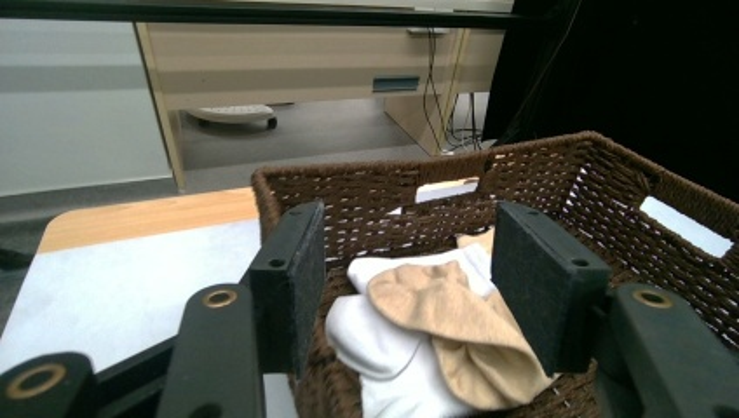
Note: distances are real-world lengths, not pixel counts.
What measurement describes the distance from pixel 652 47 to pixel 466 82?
711 millimetres

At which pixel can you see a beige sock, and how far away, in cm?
(445, 314), 28.4 cm

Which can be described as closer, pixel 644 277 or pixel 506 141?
pixel 644 277

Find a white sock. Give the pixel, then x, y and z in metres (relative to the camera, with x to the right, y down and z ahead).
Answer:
(384, 357), at (0.011, 0.112, 0.284)

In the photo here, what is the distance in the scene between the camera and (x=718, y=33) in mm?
1085

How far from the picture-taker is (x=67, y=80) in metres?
1.150

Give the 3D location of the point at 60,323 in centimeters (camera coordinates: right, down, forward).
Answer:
(-25.7, 9.4, 31.1)

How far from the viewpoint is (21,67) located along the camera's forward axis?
1.092m

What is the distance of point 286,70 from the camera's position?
56.10 inches

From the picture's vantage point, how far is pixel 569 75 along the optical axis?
57.15 inches

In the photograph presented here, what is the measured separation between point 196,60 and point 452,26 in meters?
0.883

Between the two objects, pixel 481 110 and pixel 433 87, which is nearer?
pixel 433 87

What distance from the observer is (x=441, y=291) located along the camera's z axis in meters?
0.299

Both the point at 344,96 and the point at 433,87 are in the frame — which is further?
the point at 433,87

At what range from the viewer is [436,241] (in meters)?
0.421

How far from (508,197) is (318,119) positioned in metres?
1.807

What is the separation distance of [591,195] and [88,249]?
0.549 m

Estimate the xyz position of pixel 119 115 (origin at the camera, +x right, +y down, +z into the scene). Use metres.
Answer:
(-0.842, -0.314, 1.260)

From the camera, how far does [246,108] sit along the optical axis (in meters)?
1.907
